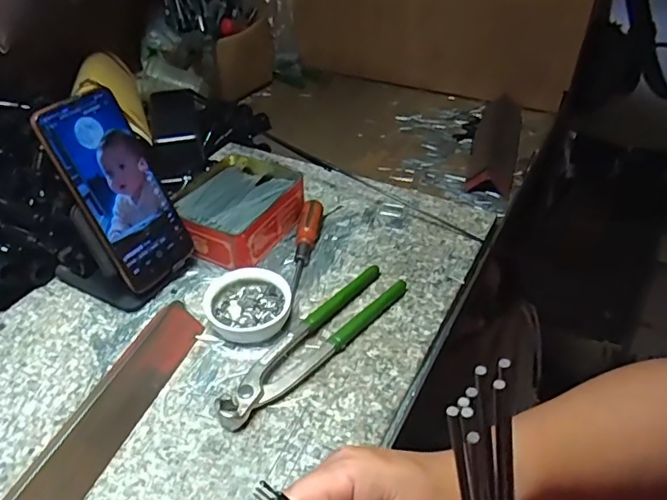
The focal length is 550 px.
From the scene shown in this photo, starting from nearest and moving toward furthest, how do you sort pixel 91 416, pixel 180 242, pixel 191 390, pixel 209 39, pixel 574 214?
1. pixel 91 416
2. pixel 191 390
3. pixel 180 242
4. pixel 209 39
5. pixel 574 214

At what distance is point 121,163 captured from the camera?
1.531 ft

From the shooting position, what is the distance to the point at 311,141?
2.579ft

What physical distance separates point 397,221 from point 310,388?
23.2cm

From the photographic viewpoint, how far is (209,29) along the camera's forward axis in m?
0.76

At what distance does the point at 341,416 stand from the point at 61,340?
253 millimetres

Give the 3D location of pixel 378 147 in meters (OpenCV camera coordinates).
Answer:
(0.062, -0.142, 0.767)

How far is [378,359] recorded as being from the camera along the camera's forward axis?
442 millimetres

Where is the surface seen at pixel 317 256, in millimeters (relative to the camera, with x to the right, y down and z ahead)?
(-16, 6, 542)

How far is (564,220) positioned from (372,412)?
1.48 metres

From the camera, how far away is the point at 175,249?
0.51m

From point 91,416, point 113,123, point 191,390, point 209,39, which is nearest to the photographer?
point 91,416

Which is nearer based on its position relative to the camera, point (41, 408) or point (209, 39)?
point (41, 408)

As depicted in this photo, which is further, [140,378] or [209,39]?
[209,39]

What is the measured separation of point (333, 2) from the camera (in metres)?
1.06

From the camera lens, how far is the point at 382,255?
1.783ft

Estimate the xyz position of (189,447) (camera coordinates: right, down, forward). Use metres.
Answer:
(-0.102, 0.140, 0.381)

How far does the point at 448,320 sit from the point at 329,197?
0.704 feet

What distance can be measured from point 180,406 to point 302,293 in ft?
0.49

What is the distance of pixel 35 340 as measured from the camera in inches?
18.17

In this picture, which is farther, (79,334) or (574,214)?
(574,214)

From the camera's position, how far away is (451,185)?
2.228ft

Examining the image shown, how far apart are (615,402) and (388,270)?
224 mm
